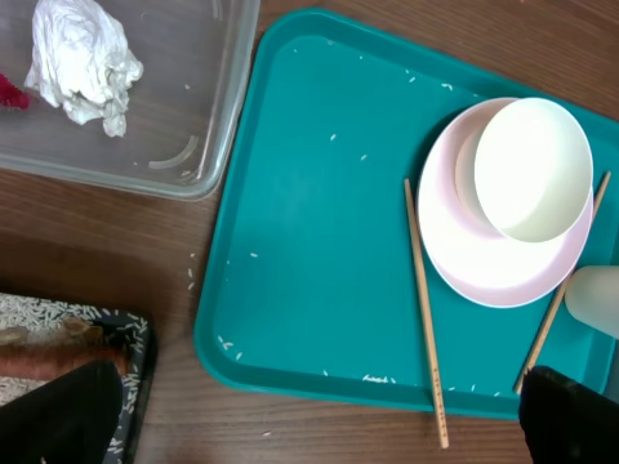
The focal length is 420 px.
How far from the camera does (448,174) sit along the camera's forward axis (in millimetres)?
361

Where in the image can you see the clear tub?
[186, 161]

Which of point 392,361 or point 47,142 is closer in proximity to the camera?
point 47,142

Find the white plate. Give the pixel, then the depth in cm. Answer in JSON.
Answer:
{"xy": [475, 258], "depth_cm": 37.9}

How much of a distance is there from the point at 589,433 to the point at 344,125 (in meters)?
0.303

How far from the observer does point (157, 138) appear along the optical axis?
0.312 metres

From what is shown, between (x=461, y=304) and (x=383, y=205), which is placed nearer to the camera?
(x=383, y=205)

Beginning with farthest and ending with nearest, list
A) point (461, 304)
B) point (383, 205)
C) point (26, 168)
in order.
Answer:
point (461, 304) → point (383, 205) → point (26, 168)

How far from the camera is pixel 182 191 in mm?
320

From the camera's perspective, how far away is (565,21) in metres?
0.395

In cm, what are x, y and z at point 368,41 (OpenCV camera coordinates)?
(4.8, -15.5, 33.9)

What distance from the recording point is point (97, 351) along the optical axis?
30.5 centimetres

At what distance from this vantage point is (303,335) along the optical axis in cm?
35.1

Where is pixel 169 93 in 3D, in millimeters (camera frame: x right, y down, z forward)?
(-103, -102, 312)

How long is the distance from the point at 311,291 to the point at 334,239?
4.8 cm

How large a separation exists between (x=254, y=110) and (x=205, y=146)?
0.046 meters

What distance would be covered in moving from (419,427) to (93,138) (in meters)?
0.368

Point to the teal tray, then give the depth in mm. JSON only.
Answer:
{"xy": [321, 193], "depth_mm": 346}

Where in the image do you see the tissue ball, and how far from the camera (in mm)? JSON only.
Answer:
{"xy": [81, 58], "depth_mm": 258}

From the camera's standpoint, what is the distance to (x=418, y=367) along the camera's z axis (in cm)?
37.9

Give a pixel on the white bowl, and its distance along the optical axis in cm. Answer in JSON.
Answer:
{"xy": [533, 169], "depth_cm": 37.9}

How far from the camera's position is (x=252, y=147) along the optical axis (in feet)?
1.081
